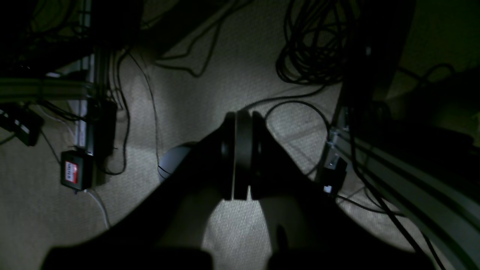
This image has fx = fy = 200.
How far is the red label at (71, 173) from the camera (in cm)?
67.0
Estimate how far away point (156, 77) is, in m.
0.64
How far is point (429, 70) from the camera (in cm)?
48.0
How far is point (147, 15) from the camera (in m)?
0.60
